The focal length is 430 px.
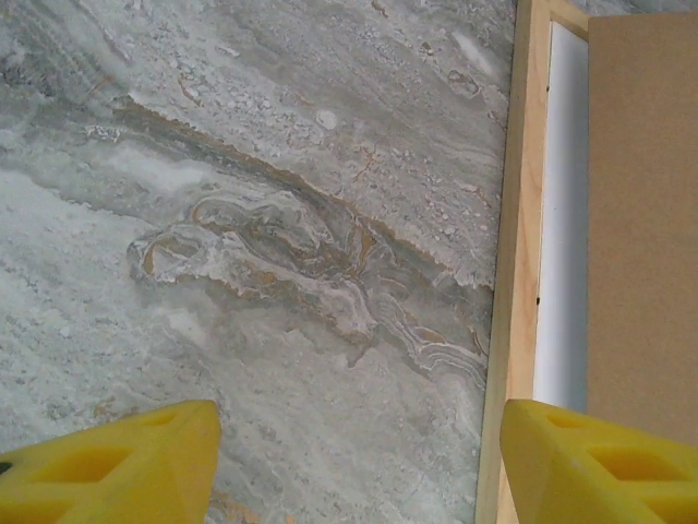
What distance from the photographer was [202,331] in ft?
0.520

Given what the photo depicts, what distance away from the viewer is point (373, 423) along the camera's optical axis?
17.6cm

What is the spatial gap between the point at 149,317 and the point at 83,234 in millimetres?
37

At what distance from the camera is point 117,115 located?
164 millimetres

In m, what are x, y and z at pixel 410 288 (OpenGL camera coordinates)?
(0.026, -0.012, -0.197)

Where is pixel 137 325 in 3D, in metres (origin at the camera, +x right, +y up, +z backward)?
(-0.077, -0.022, -0.151)

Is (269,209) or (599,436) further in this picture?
(269,209)

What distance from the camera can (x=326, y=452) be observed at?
0.545ft

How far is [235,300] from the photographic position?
0.543 feet

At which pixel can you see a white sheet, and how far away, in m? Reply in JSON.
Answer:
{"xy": [562, 218], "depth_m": 0.249}

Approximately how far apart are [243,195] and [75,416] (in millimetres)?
98

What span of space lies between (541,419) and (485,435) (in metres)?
0.129

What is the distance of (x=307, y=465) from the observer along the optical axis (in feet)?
0.532

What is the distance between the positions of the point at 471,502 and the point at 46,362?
0.174 meters

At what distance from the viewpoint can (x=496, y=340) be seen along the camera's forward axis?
209mm

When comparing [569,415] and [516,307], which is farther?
[516,307]

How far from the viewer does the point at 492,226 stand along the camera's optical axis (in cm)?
22.6
